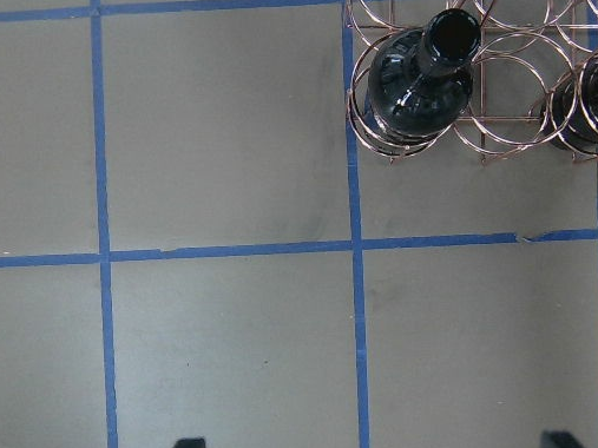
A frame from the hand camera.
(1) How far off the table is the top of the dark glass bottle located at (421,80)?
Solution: It reaches 25.3 cm.
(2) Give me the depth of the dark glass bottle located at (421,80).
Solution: It's about 33.2 cm away.
